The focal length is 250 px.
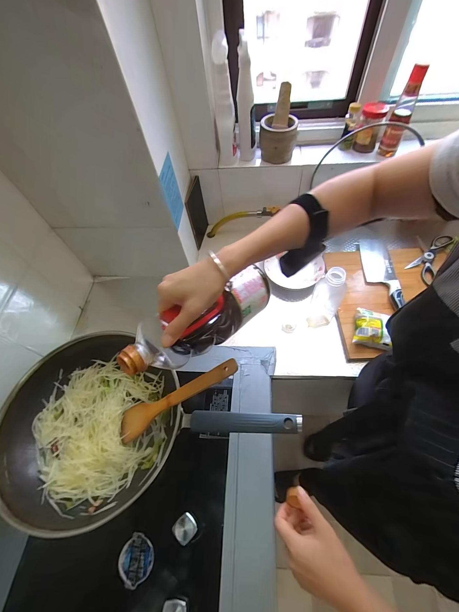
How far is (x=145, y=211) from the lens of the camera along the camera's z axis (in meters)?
0.61

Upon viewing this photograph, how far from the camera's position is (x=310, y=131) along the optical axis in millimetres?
744

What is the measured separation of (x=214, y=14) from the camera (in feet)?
1.74

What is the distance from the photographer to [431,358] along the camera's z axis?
0.28 meters

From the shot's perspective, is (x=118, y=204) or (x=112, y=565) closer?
(x=118, y=204)

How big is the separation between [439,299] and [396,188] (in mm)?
138

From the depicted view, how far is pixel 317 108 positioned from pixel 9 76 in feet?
2.37

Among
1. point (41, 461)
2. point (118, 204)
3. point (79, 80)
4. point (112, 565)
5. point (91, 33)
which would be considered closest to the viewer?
point (91, 33)

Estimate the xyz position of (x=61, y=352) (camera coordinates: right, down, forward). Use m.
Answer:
(-0.349, 0.096, 0.548)

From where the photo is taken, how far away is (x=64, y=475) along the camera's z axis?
0.48 meters

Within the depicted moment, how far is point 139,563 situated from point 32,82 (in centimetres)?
84.3

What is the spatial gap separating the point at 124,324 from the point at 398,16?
1.06m

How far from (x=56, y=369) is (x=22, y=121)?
47.3 centimetres

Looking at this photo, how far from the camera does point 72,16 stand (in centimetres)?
34.7

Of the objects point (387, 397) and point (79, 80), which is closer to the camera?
point (387, 397)

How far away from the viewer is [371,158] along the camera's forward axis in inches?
28.58

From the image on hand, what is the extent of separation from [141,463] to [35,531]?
0.527 feet

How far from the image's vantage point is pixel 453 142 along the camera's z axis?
0.22 m

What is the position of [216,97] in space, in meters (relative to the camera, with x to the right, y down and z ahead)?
(-0.030, -0.508, 0.622)

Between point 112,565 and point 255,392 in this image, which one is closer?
point 255,392

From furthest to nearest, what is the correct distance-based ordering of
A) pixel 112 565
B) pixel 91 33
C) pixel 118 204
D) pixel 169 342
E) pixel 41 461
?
pixel 112 565 > pixel 118 204 > pixel 41 461 > pixel 91 33 > pixel 169 342

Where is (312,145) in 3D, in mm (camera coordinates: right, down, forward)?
(254, -487, 759)

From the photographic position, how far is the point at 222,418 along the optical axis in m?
0.43
